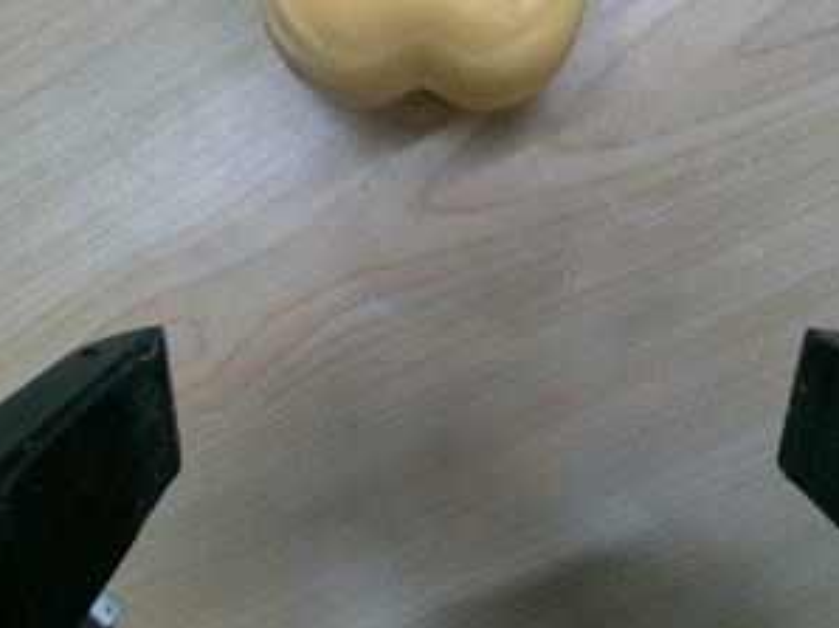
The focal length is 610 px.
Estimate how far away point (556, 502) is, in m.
0.130
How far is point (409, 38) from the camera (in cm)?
9.0
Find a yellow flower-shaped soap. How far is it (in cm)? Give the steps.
Location: (423, 49)
Edges: (282, 56), (567, 56)
Size in pixels = 567 - 282 = 285 px
Actual size ≈ 4.4 cm
Depth = focal length · actual size / size in pixels = 610 · 4.4 / 285 = 9.4 cm
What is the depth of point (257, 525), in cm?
13.6
